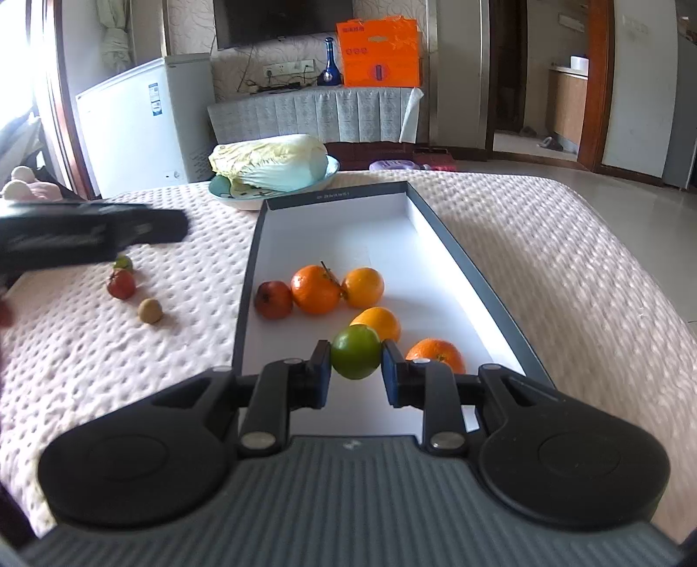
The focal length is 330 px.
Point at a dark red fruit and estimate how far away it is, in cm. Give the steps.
Location: (273, 300)
Edge pixels: (273, 281), (273, 320)
Apparent size = 320 - 281 = 39 px
Real size ≈ 3.0 cm
Distance from the camera = focal length · real size / apparent size = 330 · 3.0 / 39 = 25.4 cm
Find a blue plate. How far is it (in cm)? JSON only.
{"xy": [230, 200], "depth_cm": 39.8}
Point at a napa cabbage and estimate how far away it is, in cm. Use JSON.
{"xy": [270, 163], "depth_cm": 42.4}
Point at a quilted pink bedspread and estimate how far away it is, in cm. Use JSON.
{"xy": [131, 371], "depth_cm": 21.4}
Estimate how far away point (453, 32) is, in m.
1.532
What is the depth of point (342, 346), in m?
0.131
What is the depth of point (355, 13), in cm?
155.3
